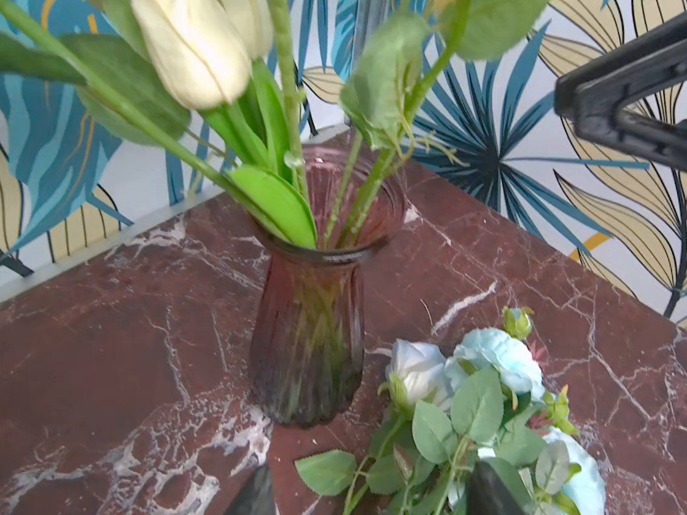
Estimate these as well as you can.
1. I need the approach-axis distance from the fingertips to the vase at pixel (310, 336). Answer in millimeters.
about 168 mm
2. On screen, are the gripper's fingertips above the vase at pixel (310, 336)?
no
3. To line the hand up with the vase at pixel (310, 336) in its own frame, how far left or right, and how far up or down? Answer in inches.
1.6 in left and 3.7 in down
